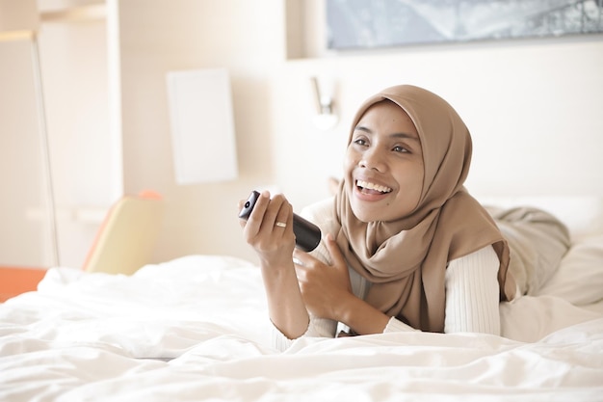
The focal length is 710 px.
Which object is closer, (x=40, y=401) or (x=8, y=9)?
(x=40, y=401)

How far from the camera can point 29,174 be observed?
424 cm

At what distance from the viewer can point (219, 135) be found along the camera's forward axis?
11.5ft

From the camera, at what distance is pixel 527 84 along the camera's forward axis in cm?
302

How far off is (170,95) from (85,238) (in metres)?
1.17

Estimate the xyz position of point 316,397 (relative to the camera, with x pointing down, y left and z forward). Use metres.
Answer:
(0.30, -0.02, 1.09)

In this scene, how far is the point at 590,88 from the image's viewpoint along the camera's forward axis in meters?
2.93

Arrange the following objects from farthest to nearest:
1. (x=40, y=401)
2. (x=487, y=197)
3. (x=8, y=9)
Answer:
(x=8, y=9)
(x=487, y=197)
(x=40, y=401)

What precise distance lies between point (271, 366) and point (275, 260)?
338 mm

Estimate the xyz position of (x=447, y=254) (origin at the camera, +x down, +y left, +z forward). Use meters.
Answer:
(0.12, -0.33, 1.60)

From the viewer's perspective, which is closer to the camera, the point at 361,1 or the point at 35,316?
the point at 35,316

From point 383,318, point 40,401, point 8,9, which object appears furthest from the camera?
point 8,9

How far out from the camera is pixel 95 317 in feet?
5.97

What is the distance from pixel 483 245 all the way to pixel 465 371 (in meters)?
0.41

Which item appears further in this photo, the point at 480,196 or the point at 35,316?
the point at 480,196

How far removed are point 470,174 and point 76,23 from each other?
7.91 feet

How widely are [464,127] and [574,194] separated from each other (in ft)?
4.91

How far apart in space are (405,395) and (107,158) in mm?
3363

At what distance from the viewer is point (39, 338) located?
1.48 meters

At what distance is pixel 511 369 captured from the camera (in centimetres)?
122

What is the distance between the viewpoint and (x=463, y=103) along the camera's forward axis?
312cm

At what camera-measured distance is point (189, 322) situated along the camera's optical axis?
1.63 meters

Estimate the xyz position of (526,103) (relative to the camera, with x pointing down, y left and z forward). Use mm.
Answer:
(-414, -957, 3035)
